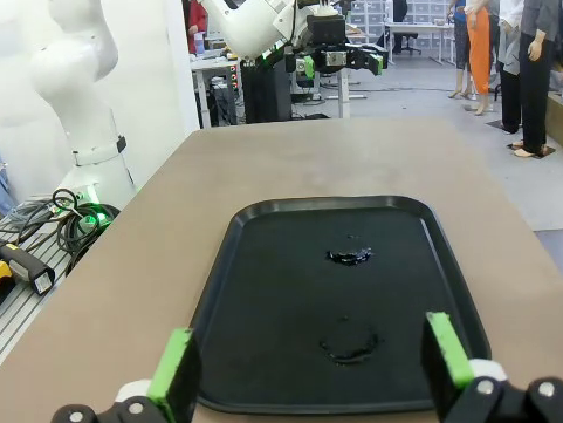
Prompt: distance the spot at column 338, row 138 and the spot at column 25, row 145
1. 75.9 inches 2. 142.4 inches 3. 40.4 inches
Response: 1

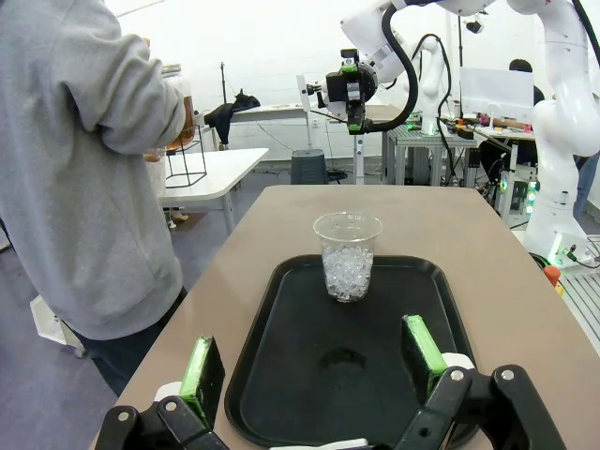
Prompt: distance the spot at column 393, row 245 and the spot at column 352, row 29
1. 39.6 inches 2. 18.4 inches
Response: 2

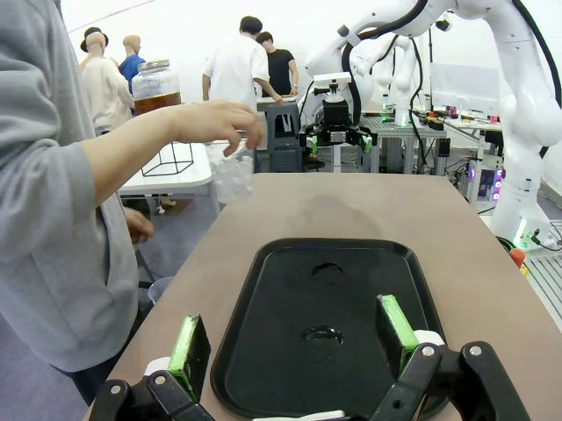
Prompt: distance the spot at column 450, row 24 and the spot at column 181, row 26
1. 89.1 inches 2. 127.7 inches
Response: 2

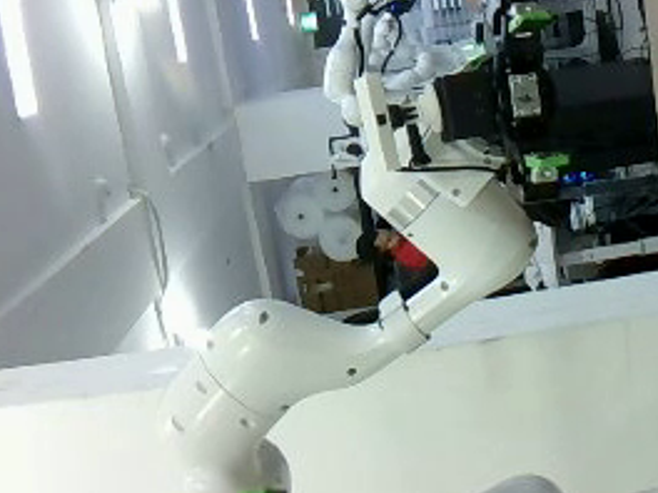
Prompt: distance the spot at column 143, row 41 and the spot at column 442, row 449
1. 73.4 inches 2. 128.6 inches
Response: 2

